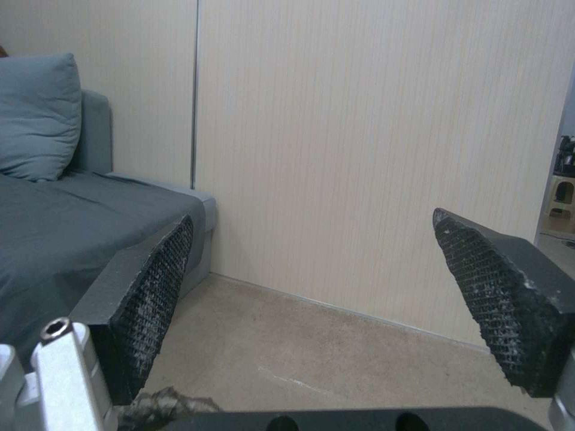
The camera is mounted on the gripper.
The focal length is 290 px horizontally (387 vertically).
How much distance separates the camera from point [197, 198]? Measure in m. That's 1.147 meters.
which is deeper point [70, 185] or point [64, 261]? Point [70, 185] is more distant.
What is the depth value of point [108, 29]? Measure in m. About 1.247 meters.
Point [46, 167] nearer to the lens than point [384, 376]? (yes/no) no
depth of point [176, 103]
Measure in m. Depth: 1.222 meters.
